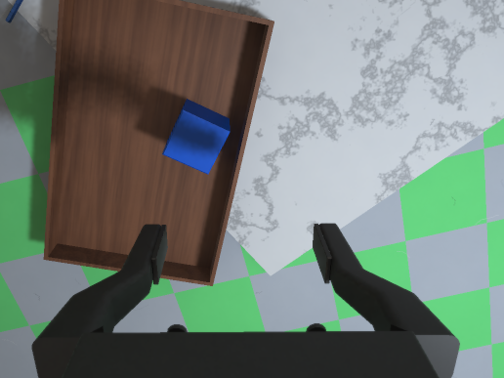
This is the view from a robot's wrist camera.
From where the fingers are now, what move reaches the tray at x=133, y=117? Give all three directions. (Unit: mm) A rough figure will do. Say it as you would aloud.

sixty-four millimetres to the left, then twenty-five millimetres up, then ninety-six millimetres forward

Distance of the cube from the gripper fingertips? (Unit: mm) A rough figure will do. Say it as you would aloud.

seventy-four millimetres

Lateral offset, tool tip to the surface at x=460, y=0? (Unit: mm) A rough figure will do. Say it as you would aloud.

one hundred twenty-nine millimetres to the right

